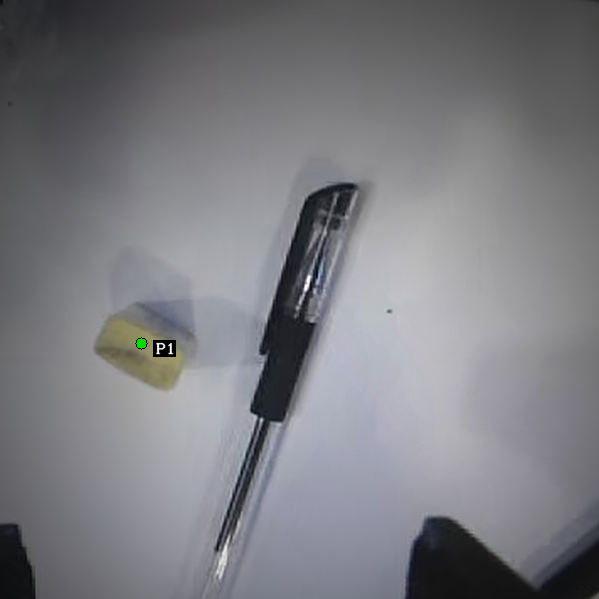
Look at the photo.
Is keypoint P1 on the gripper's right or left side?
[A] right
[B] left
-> [B]
